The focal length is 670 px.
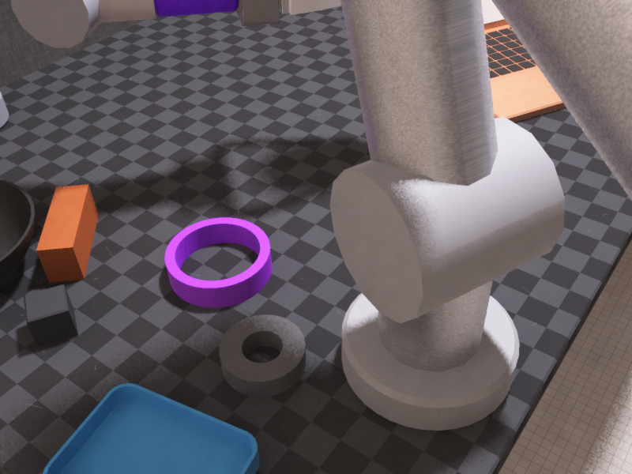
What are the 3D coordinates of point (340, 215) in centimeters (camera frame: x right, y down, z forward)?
(1.6, -1.4, 43.7)

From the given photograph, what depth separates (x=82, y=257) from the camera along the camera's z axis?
0.610 m

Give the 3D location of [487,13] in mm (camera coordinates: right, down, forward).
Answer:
(241, -315, 943)

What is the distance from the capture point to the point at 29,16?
0.554m

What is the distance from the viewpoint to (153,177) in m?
0.726

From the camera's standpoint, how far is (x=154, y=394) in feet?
1.602

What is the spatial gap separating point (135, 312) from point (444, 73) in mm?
347

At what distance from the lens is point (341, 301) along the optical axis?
578 mm

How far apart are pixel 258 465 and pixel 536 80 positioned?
60.5 cm

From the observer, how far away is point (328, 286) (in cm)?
59.2

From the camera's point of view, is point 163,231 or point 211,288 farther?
point 163,231

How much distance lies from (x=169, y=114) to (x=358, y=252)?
47.4 centimetres

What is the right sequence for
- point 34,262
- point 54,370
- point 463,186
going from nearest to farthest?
point 463,186 < point 54,370 < point 34,262

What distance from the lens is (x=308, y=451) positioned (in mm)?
470

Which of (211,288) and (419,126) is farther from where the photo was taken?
(211,288)

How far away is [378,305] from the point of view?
0.436 meters

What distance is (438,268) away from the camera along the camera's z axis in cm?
37.6

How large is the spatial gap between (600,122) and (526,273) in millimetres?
385

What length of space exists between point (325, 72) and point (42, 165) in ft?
1.243

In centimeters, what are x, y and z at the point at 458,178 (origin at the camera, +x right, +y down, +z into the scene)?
(8.2, -3.4, 38.3)

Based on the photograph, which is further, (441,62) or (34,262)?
(34,262)

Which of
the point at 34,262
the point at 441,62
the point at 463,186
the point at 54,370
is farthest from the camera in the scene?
the point at 34,262

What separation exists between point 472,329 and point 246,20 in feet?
1.077
